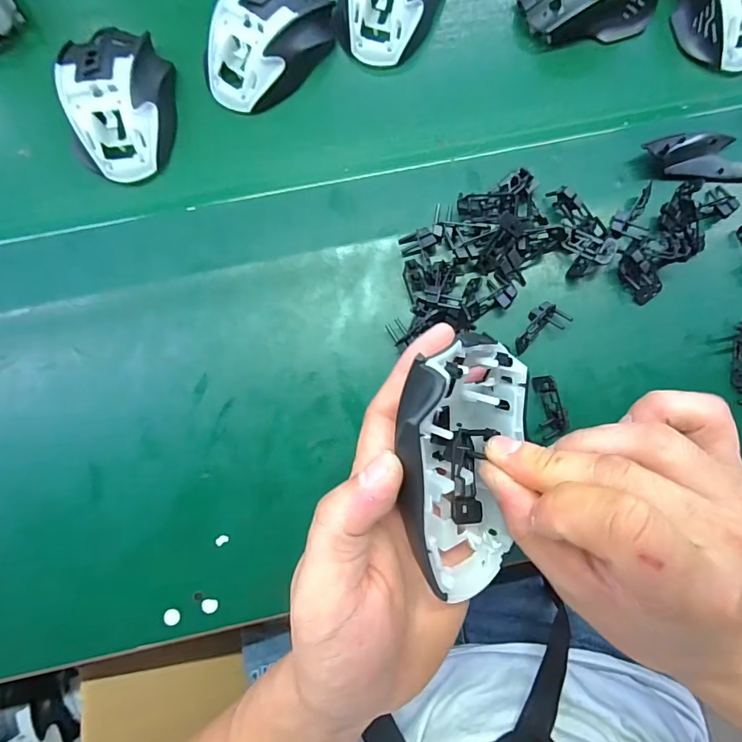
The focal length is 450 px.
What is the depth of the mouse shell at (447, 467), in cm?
20.3
